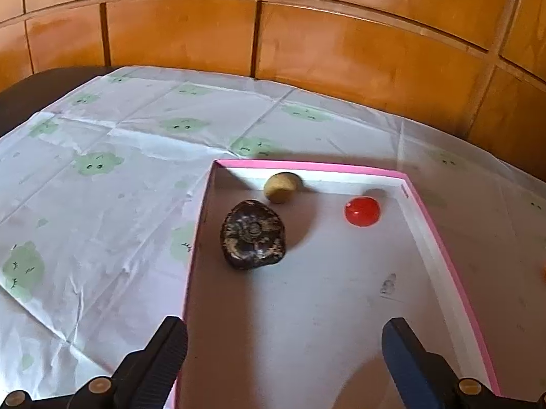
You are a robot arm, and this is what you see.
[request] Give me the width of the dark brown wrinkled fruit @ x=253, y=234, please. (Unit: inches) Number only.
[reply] 1.8
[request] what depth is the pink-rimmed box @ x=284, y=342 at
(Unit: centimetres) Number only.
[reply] 19.9
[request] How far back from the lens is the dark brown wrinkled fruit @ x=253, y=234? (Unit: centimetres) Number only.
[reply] 22.4
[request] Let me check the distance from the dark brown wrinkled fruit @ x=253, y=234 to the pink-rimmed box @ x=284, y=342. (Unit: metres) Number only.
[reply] 0.078
